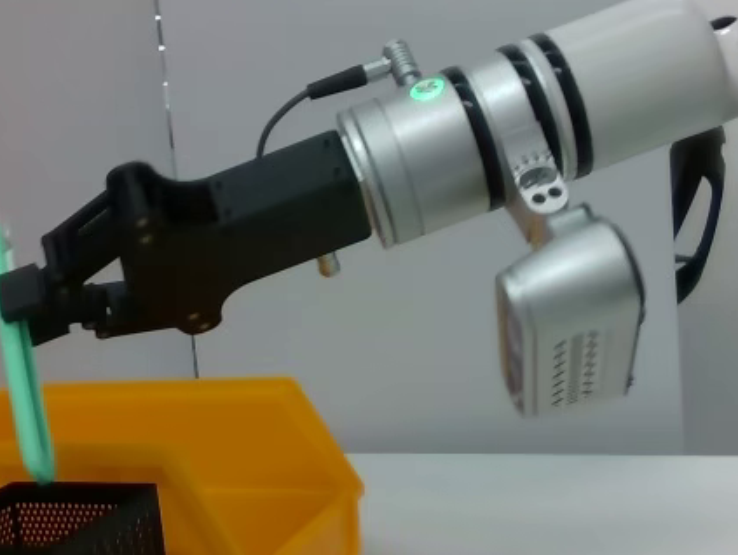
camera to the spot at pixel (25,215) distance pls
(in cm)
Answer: about 70.9 cm
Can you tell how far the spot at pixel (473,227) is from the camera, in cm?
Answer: about 87.0 cm
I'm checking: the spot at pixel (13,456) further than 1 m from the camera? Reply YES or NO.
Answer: NO
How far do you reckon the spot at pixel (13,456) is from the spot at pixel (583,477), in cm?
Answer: about 43.1 cm
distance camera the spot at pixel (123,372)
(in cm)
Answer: about 81.6 cm
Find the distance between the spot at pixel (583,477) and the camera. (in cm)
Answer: about 75.5 cm
